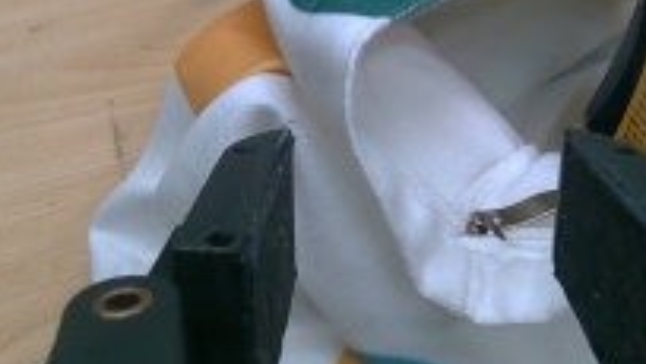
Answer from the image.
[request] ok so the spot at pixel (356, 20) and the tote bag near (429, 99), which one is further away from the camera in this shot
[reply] the tote bag near (429, 99)
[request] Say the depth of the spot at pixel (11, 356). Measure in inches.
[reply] 7.8 inches
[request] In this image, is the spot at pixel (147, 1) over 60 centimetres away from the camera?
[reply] no
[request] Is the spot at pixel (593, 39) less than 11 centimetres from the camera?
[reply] no
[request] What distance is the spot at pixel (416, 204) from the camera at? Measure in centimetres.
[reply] 14.1 centimetres
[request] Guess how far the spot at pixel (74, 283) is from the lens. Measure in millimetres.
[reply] 212 millimetres
